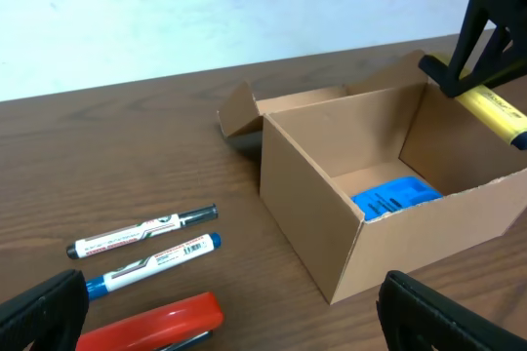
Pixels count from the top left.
how far left or right do the fingers have to go to be in line with the blue-capped marker seen at (168, 258) 52 mm left, more or less.
Where is the yellow highlighter left-right relative to the gripper fingers, and how far? I'd say 205 mm right.
How far forward until the jaws are level with the blue-capped marker seen at (168, 258)? Looks like 139 mm.
in gripper frame, up/down to the yellow highlighter? Estimate: 5 mm up.
